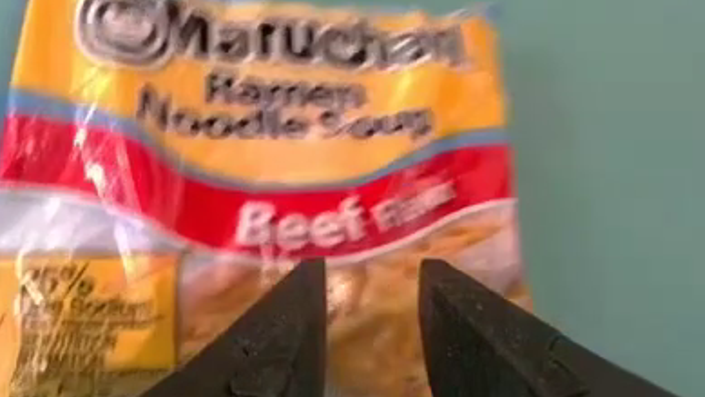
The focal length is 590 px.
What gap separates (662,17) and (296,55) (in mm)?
160

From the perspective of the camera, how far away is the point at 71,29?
125mm

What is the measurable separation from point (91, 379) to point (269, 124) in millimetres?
65

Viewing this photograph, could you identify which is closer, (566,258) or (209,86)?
(209,86)

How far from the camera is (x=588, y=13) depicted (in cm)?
21.8

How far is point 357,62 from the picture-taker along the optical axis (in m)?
0.143

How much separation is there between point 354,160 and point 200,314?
4.8 cm

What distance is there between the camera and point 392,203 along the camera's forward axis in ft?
0.440

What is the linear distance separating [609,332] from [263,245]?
0.116 meters

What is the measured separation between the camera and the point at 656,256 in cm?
19.4

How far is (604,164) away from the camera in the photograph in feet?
0.655

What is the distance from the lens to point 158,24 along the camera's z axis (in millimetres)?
132

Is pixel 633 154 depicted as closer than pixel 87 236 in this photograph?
No

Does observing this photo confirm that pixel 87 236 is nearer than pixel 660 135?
Yes

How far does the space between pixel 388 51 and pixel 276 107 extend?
0.106 feet

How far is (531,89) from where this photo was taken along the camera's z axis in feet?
0.659

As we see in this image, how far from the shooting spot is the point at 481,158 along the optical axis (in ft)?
0.459

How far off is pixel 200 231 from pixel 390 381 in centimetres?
5.4

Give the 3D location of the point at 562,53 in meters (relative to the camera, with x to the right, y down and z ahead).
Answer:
(0.074, -0.051, 0.209)

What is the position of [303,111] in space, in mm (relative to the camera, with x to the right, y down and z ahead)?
(-12, -20, 136)

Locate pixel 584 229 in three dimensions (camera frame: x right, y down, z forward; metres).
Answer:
(0.073, 0.010, 0.190)
